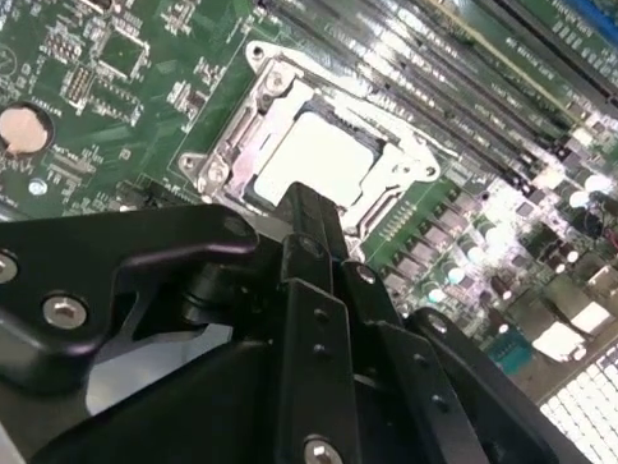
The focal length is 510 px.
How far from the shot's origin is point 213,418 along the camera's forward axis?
6.9 cm

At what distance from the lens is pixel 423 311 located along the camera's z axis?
4.85 inches

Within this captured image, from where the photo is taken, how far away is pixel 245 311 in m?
0.11

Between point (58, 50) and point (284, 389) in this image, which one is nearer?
point (284, 389)

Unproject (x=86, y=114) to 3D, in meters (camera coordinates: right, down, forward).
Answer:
(-0.096, -0.051, 0.210)

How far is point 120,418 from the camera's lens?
63mm

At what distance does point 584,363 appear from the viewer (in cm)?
25.9

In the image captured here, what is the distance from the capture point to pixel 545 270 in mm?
275

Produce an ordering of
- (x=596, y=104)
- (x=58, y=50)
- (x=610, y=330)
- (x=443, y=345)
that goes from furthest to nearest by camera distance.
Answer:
(x=610, y=330) > (x=596, y=104) > (x=58, y=50) > (x=443, y=345)

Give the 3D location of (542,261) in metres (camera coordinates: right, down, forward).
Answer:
(0.115, 0.015, 0.258)

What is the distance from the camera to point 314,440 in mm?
65

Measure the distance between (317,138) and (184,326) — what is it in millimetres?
131

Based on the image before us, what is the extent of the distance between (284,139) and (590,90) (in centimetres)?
13.1

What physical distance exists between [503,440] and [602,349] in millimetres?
191

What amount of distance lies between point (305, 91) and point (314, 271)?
11.7cm

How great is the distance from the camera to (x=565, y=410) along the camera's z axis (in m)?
0.26

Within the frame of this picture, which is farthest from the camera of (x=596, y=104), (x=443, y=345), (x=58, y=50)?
(x=596, y=104)

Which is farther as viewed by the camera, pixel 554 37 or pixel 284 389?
pixel 554 37

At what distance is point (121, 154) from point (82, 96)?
0.03m

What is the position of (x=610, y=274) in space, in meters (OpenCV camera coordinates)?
(0.150, 0.021, 0.260)

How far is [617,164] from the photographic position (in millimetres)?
249

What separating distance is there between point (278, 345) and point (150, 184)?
6.53 inches

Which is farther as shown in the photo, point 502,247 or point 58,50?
point 502,247
